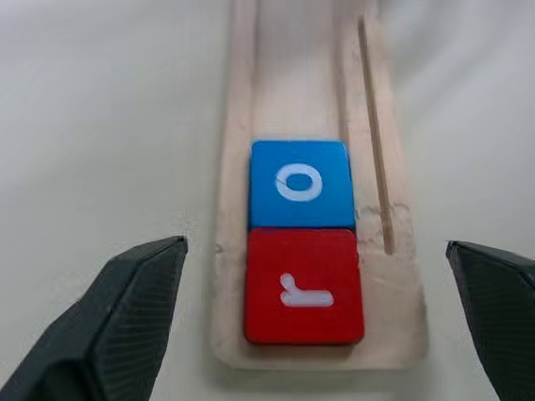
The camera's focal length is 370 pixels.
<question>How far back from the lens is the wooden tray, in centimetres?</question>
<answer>13.6</answer>
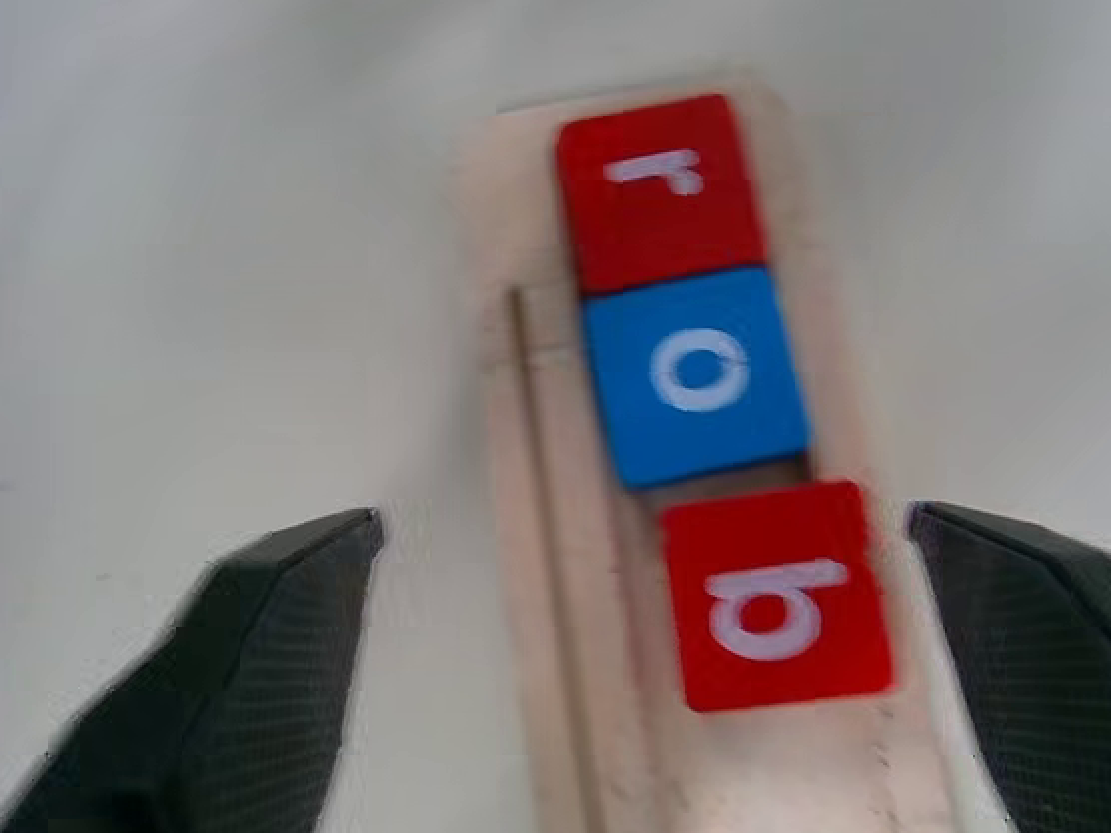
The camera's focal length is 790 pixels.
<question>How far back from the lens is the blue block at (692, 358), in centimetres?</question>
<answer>13.5</answer>
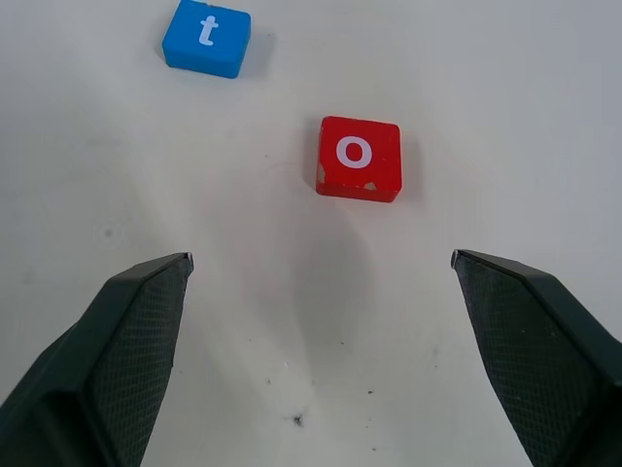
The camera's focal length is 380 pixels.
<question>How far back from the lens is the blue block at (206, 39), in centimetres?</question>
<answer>16.1</answer>
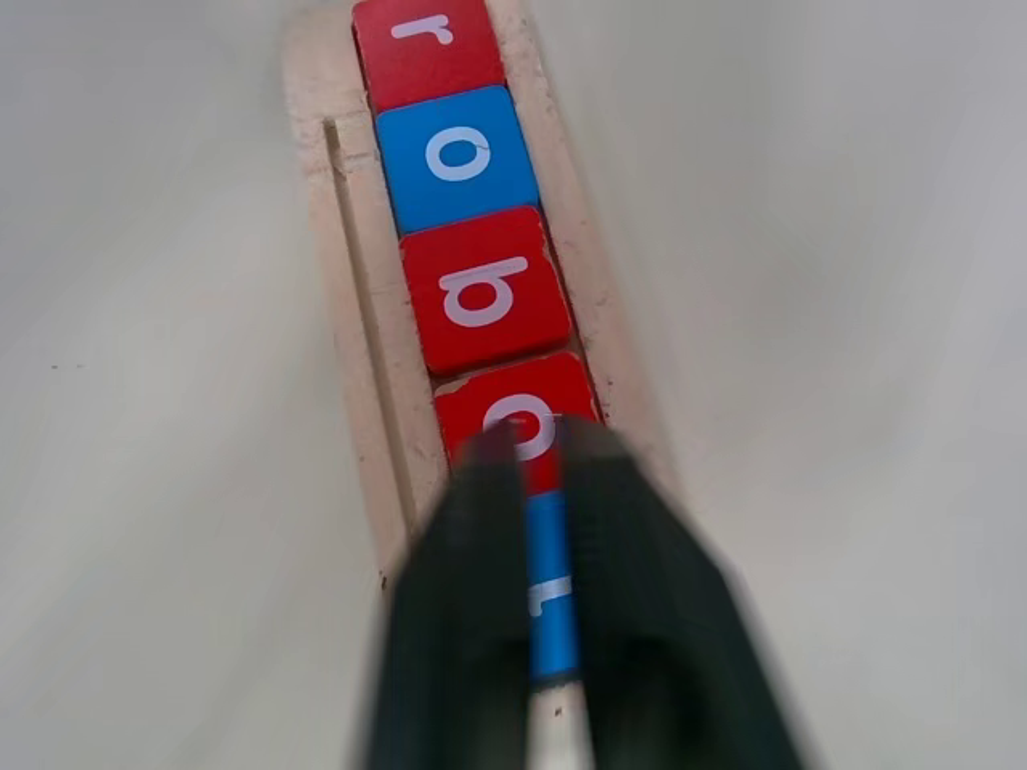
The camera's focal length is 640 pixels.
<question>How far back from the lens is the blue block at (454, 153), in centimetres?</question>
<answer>13.2</answer>
